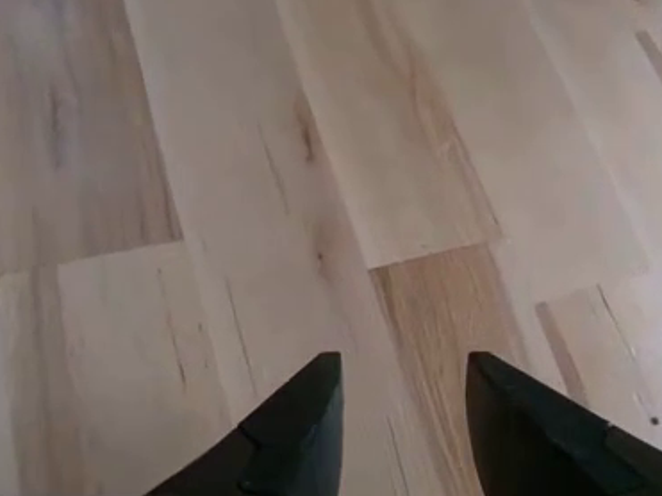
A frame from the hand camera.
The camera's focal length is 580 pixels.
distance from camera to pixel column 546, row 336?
15.7 centimeters.
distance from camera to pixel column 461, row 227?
16.6 centimeters.
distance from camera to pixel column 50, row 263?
13.9 centimeters.
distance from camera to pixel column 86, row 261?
14.1 centimeters.
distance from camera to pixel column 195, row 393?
13.3 centimeters.
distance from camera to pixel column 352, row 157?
16.8 centimeters.
